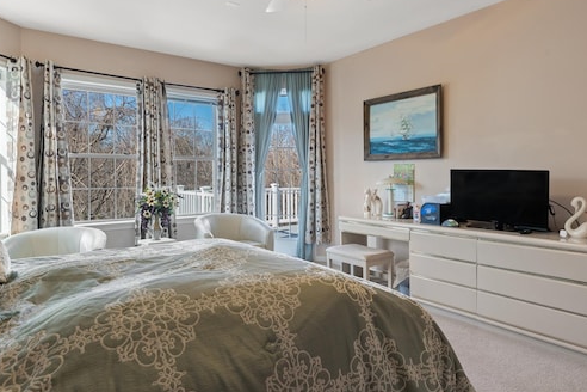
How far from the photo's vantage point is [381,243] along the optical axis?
4524 mm

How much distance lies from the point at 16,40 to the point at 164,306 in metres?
3.93

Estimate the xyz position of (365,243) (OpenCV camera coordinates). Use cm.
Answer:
(87, 56, 469)

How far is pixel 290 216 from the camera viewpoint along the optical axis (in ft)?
20.7

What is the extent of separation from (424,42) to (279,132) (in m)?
2.28

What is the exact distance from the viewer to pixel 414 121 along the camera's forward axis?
4.11 meters

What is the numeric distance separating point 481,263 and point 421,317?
1.83 metres

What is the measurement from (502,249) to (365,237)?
184 centimetres

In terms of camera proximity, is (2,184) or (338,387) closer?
(338,387)

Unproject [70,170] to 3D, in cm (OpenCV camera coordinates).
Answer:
(-245, -29, 420)

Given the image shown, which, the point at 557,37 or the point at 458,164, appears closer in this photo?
the point at 557,37

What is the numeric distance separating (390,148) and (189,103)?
2.64m

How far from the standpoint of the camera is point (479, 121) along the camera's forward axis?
360cm

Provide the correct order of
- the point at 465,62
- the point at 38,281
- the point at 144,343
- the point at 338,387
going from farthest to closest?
the point at 465,62, the point at 38,281, the point at 338,387, the point at 144,343

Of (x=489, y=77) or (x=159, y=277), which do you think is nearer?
(x=159, y=277)

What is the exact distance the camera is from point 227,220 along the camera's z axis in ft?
14.5

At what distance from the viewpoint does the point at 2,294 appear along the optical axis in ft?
4.74

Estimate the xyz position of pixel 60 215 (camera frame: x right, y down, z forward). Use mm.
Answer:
(-2397, 199, 3936)

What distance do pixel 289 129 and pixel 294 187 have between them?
3.14 feet

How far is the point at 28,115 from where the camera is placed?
12.2 ft

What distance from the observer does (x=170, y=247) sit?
2170 millimetres

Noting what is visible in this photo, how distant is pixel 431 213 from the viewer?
3644 millimetres

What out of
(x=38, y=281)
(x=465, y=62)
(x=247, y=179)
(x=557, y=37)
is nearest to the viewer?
(x=38, y=281)
